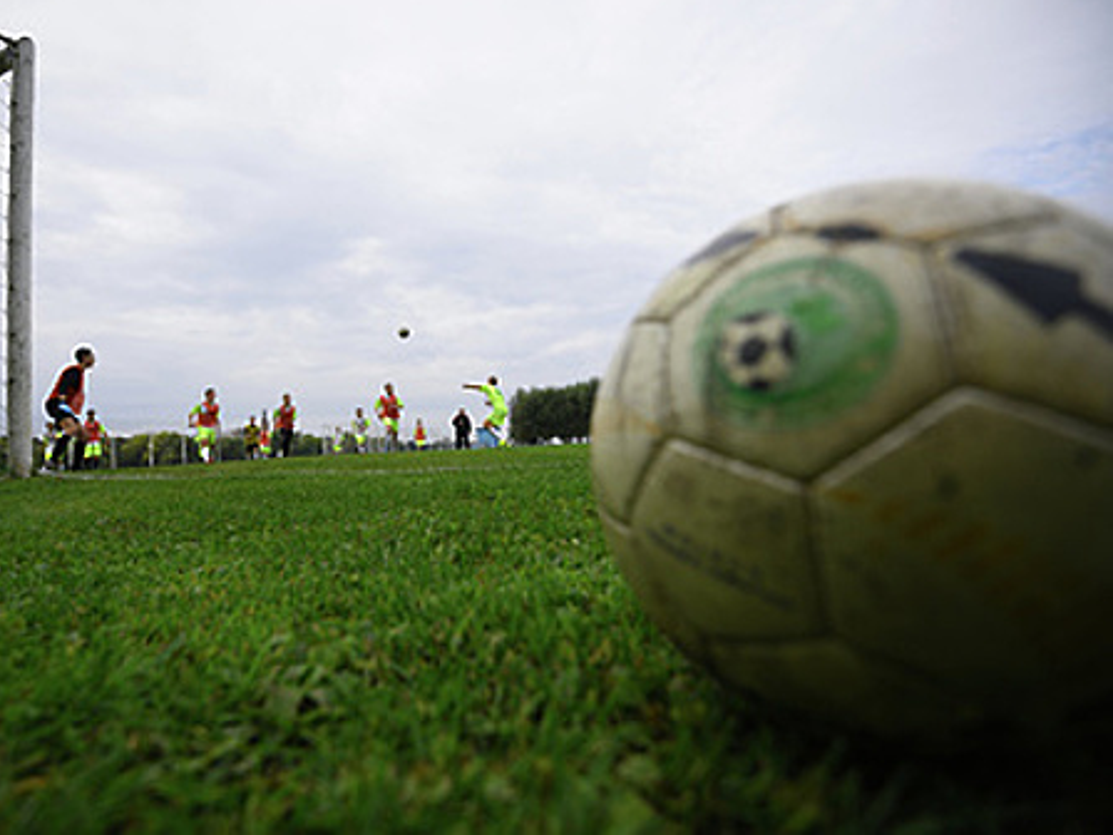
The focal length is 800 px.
What's the soccer ball seen at (880,460)'s width? Report lengths in centimetres. Format: JSON Answer: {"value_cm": 21.5}
Camera distance of the soccer ball seen at (880,460)? Report lengths in centimetres. Format: JSON Answer: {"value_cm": 29.2}
